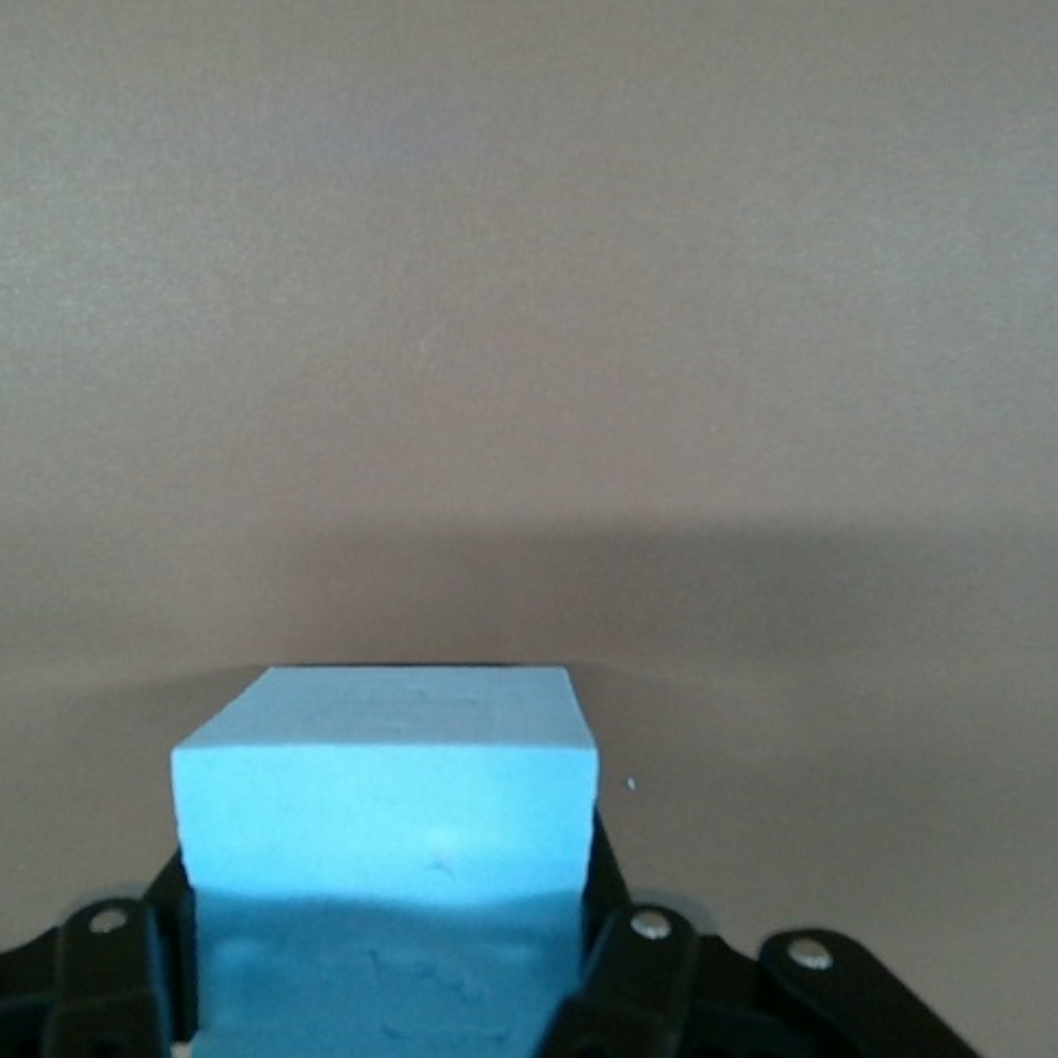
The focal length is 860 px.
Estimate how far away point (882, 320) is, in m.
0.183
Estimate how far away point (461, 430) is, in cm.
18.1
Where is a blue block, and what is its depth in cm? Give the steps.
Pixel: (384, 825)
Edge pixels: (186, 862), (587, 862)
Size in pixels = 587 − 186 = 401 px
Real size ≈ 5.8 cm
Depth = focal length × real size ÷ size in pixels = 860 × 5.8 ÷ 401 = 12.4 cm
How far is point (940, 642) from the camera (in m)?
0.193
